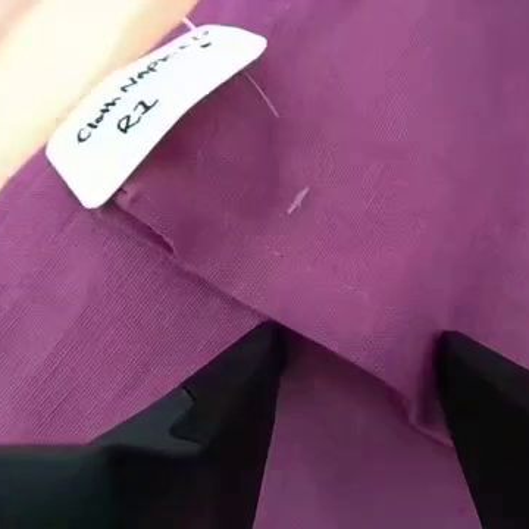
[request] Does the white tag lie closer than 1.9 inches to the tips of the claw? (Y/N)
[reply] N
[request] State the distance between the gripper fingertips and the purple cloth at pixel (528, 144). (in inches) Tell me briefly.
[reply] 2.7 inches in a straight line.
